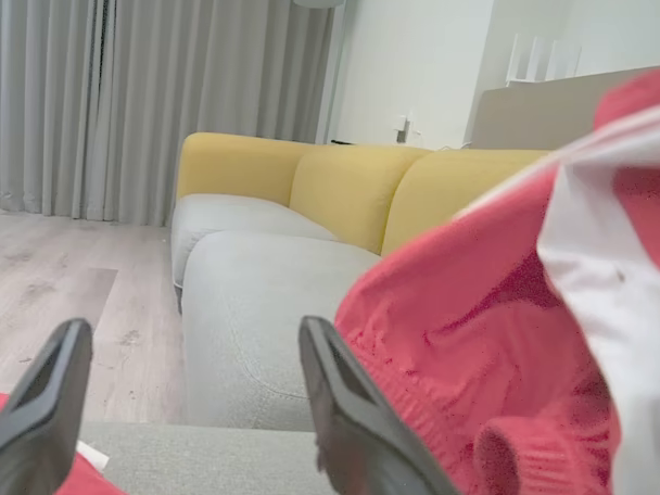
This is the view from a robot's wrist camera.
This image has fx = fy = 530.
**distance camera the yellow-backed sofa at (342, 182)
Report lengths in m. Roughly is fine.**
2.1 m

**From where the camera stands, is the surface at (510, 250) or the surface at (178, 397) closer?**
the surface at (510, 250)

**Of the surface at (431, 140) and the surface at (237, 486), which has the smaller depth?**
the surface at (237, 486)

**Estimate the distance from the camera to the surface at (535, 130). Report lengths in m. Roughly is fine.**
1.7 m

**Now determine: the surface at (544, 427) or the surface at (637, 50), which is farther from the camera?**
the surface at (637, 50)

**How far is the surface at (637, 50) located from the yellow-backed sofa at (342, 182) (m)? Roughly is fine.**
0.9 m

